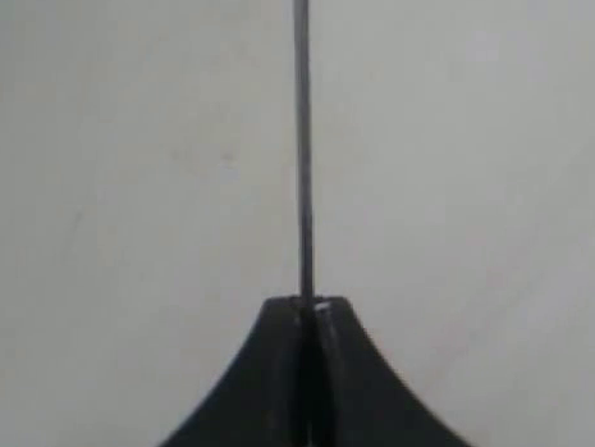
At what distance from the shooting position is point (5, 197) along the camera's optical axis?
0.698 ft

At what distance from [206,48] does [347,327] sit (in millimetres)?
125

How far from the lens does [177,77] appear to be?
201 millimetres

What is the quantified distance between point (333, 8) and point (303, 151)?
47mm

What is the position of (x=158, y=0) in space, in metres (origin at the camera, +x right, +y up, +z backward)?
(-0.044, 0.070, -0.193)

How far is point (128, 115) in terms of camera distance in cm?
20.4

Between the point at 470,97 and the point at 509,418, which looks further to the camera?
the point at 509,418

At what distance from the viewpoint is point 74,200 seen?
213mm

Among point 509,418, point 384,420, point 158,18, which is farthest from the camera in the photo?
point 509,418

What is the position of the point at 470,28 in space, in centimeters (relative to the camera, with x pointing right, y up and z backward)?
(5.5, 6.2, -19.6)

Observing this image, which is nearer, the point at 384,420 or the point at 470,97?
the point at 384,420

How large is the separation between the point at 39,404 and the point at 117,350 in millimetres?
36

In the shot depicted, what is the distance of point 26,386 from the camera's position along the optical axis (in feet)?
0.767

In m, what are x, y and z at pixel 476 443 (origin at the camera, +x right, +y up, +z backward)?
(0.066, -0.081, -0.241)

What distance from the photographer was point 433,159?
0.686 ft

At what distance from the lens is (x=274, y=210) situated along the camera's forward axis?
214 millimetres

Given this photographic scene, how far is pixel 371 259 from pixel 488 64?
0.247ft

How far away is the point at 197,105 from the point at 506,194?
107 millimetres

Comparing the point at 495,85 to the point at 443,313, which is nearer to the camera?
the point at 495,85

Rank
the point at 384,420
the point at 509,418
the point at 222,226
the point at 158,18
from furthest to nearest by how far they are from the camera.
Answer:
the point at 509,418 > the point at 222,226 > the point at 158,18 > the point at 384,420

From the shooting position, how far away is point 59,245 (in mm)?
218

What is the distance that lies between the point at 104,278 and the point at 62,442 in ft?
0.219

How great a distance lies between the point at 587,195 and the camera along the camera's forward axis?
213 millimetres
